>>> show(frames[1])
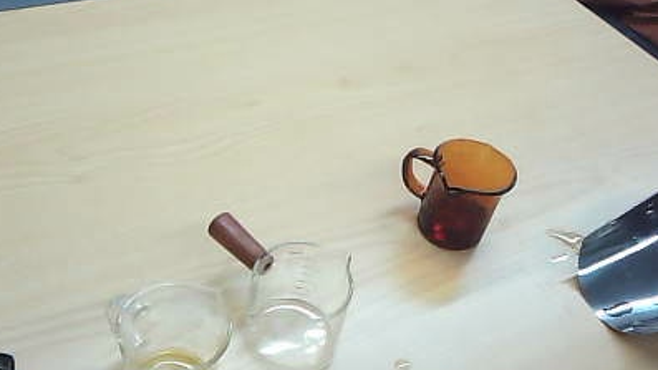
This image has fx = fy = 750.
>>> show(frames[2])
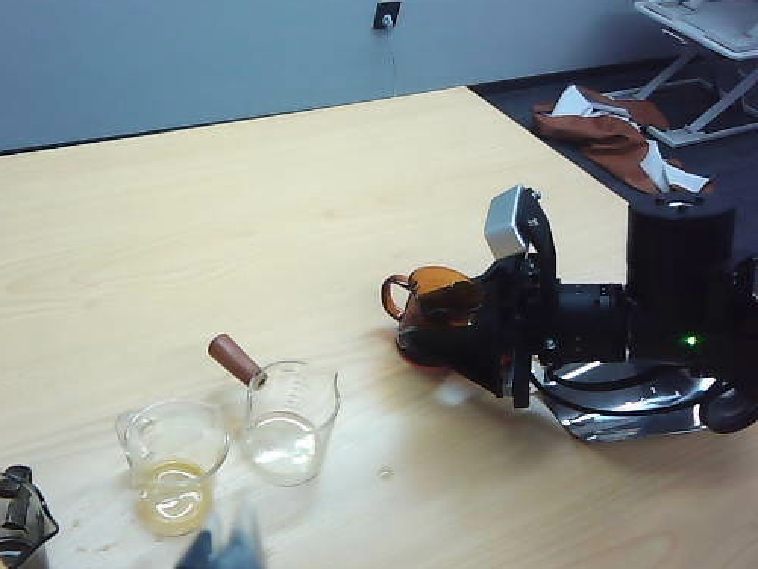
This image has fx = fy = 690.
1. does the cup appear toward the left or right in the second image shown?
left
